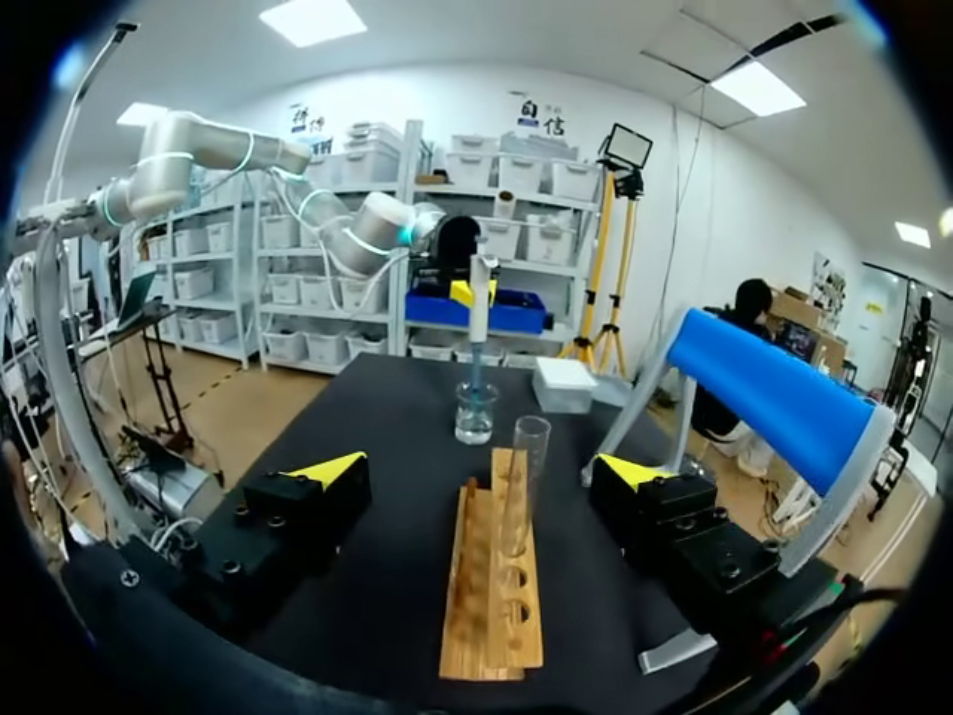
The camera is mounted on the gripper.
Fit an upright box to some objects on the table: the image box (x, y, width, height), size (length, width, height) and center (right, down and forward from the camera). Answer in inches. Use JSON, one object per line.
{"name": "glass beaker", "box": [500, 416, 51, 141], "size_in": [0.8, 0.8, 8.0], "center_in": [0.9, 5.4, 8.3]}

